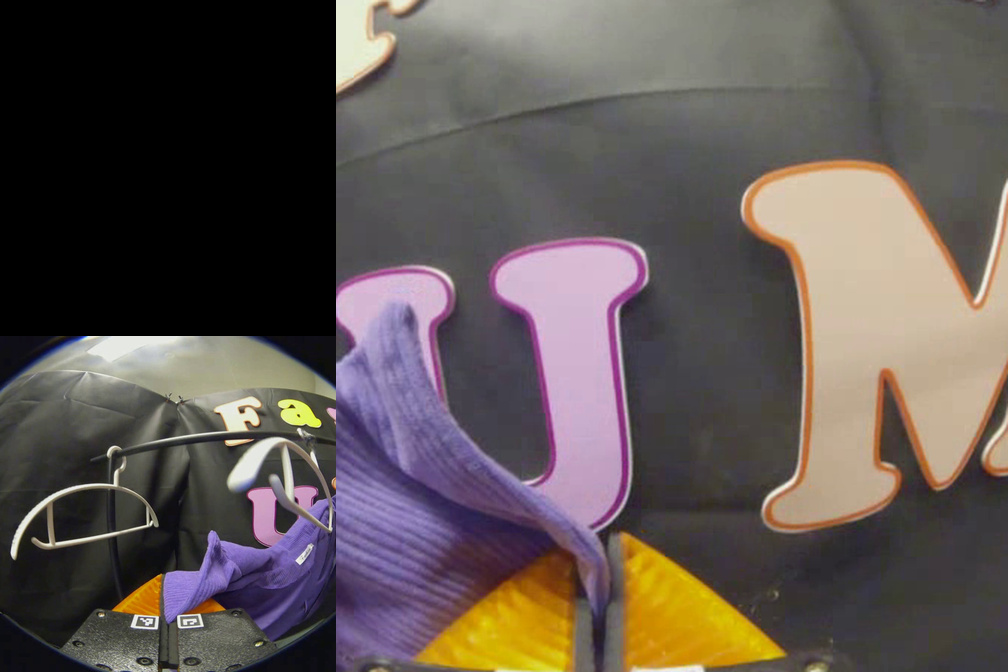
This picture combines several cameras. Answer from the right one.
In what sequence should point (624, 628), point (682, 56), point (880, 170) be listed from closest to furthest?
point (624, 628), point (880, 170), point (682, 56)

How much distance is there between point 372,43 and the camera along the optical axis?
1.190 feet

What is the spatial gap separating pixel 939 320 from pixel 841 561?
235 mm

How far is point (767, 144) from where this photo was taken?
1.081 feet

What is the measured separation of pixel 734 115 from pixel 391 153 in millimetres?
305

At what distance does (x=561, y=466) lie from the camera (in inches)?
13.56

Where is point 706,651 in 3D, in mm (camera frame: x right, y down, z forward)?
(10, 71, 77)

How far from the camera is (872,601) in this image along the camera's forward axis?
355 millimetres

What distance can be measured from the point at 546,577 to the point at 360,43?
0.616 metres

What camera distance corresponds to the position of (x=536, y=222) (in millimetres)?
342

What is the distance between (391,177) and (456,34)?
0.629 feet

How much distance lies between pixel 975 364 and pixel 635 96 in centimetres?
35.5

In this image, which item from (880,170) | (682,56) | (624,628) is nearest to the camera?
(624,628)

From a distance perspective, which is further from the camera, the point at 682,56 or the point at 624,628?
the point at 682,56

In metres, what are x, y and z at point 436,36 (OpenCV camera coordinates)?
(-0.228, -0.359, 0.359)

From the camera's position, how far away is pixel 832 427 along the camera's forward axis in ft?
1.058

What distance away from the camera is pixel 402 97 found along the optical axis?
35.6 cm

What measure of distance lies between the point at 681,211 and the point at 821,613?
0.410 meters

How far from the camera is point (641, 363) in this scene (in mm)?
341

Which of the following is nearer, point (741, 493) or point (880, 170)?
point (880, 170)

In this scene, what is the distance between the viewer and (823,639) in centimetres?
35.8

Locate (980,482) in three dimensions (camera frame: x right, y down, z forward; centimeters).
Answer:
(27.6, 14.0, 33.7)
